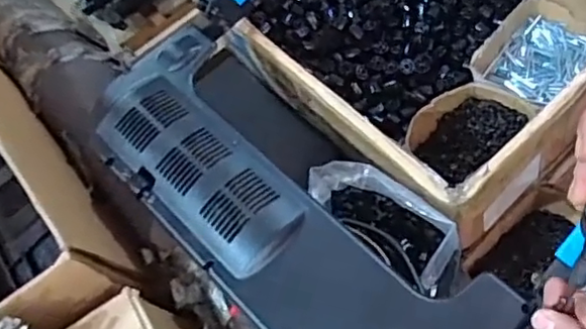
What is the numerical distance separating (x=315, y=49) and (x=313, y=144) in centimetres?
21.2

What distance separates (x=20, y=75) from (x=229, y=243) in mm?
405

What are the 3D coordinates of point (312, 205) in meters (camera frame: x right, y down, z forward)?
(0.020, 0.038, 0.603)

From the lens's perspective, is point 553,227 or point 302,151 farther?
point 302,151

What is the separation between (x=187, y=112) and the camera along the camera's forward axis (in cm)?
68.0

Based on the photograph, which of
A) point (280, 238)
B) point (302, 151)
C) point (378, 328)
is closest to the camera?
point (378, 328)

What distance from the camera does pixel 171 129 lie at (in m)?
0.673

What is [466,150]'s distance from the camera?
31.02 inches

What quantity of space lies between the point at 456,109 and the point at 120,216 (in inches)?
16.77

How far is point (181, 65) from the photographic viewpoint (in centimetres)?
71.3

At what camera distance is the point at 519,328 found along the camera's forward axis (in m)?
0.501

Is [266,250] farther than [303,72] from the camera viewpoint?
No

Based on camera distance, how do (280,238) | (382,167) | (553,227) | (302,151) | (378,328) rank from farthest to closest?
1. (302,151)
2. (553,227)
3. (382,167)
4. (280,238)
5. (378,328)

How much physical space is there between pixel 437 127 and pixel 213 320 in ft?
1.236

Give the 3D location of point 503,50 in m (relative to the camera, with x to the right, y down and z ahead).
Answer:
(0.295, -0.160, 0.844)

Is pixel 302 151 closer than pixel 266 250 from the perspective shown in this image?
No

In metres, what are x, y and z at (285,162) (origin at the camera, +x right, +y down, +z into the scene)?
(-0.009, -0.003, 1.067)

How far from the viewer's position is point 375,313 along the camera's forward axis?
54.9 cm

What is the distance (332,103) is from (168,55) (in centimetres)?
19.6

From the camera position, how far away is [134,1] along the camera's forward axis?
2037mm

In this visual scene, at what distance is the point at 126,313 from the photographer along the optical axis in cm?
60.3

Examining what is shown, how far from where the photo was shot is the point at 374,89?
85.8 centimetres

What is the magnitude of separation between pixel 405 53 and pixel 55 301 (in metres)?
0.527
